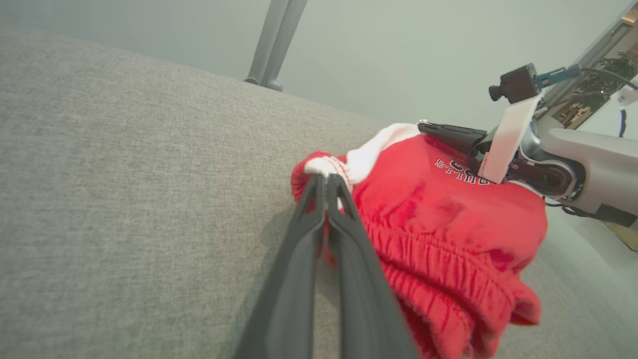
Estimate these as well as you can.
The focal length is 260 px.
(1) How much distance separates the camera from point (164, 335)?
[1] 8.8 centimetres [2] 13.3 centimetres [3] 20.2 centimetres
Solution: [1] 8.8 centimetres
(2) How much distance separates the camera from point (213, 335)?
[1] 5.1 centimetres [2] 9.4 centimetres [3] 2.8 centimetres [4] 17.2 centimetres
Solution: [2] 9.4 centimetres
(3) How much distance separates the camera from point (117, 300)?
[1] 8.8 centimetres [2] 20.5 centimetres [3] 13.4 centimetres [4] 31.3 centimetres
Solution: [1] 8.8 centimetres
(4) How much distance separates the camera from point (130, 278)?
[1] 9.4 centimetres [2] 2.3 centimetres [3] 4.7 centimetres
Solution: [1] 9.4 centimetres
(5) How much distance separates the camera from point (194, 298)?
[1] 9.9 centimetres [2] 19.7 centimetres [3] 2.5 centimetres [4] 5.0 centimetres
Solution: [1] 9.9 centimetres
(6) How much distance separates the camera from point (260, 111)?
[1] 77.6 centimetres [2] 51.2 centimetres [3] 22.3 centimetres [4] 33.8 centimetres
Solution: [3] 22.3 centimetres
